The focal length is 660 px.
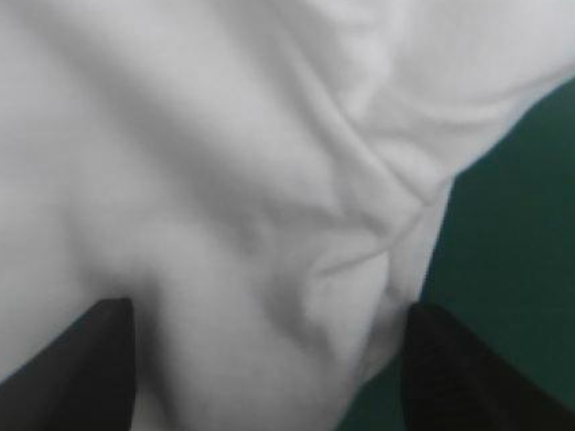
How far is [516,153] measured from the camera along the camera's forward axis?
0.11 m

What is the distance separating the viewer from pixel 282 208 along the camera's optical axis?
108mm

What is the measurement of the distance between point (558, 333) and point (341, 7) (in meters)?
0.08

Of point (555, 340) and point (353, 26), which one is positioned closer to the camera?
point (353, 26)

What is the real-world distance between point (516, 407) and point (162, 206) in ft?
0.21

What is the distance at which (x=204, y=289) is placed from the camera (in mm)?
117

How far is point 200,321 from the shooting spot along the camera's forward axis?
0.386 ft

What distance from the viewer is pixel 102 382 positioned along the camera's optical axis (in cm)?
10.1

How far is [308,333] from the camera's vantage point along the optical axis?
11.4cm

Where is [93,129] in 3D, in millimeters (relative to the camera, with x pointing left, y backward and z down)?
(33, -110, -15)

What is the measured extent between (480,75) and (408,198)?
2.1 cm

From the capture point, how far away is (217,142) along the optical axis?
105 mm

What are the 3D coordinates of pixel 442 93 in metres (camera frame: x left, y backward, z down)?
(-0.023, -0.097, -0.018)

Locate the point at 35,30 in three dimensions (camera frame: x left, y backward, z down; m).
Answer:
(0.039, -0.101, -0.029)

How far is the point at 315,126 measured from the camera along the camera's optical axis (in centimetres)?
10.1

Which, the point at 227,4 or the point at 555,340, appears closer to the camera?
the point at 227,4

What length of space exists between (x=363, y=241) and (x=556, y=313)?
0.05m

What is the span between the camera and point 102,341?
0.331 ft

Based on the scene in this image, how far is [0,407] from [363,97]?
0.06 meters
